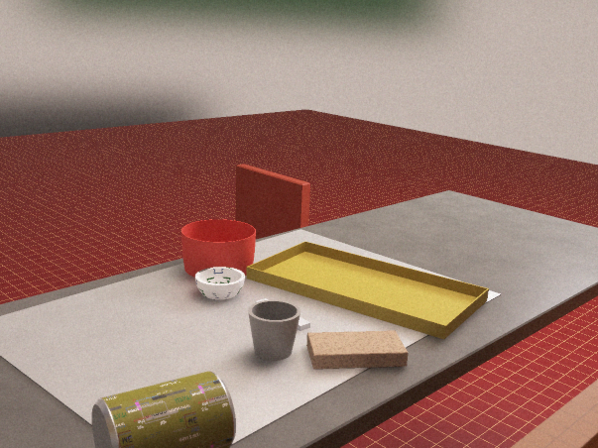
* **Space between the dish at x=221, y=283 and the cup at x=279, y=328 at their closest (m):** 0.128
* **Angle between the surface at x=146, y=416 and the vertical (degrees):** 52
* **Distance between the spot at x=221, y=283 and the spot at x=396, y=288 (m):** 0.264
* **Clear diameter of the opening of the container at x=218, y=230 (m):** 0.112
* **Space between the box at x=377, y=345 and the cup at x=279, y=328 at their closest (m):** 0.017
